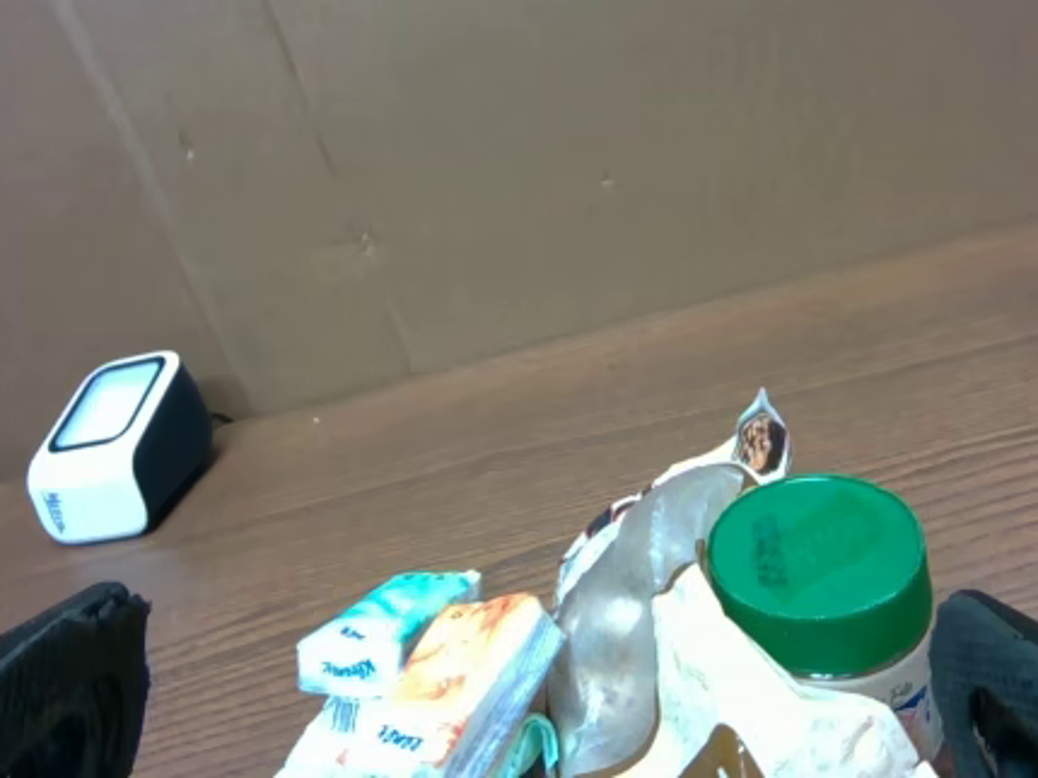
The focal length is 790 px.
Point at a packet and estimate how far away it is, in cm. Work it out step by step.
Position in the image: (353, 648)
Endpoints: (308, 691), (479, 573)
Size in the image = √((479 - 308)² + (691 - 573)²) = 208 px
Real size ≈ 8.7 cm
Depth = focal length × real size / size in the image = 790 × 8.7 / 208 = 33.0 cm
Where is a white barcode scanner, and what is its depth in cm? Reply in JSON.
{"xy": [121, 460], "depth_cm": 51.8}
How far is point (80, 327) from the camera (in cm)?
64.4
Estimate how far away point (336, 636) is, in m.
0.32
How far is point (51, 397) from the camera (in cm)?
67.3
